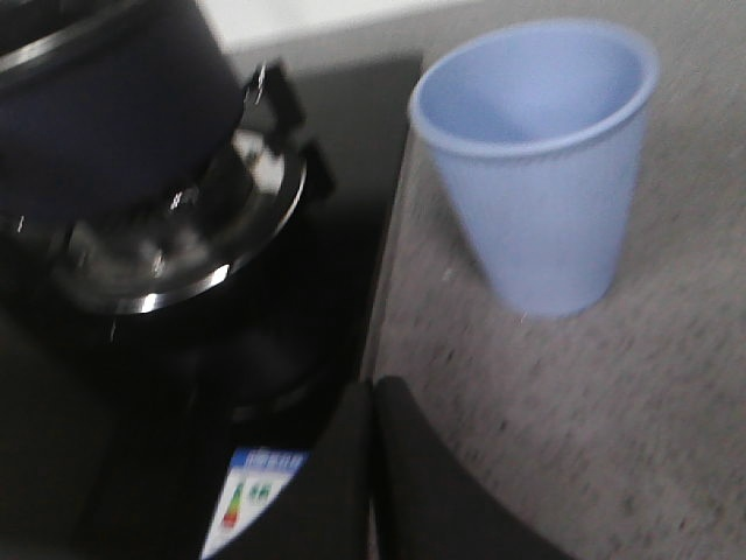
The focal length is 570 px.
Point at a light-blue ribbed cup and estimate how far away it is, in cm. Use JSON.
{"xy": [529, 119], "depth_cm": 25.5}
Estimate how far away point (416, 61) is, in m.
0.461
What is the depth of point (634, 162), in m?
0.206
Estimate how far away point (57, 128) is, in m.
0.261
